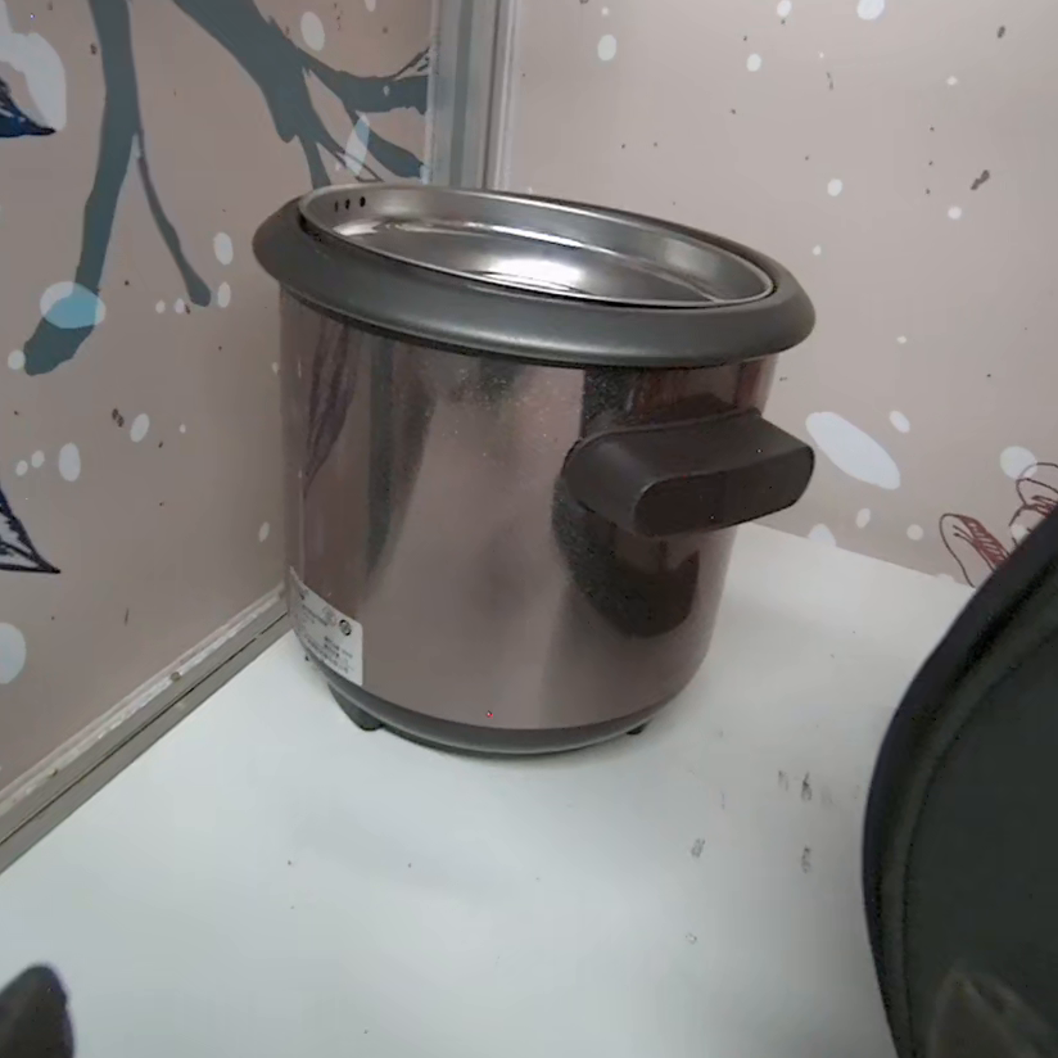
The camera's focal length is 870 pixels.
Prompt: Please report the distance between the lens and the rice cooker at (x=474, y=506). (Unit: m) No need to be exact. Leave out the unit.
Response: 0.27

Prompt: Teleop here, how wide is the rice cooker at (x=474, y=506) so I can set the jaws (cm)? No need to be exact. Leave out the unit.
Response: 18

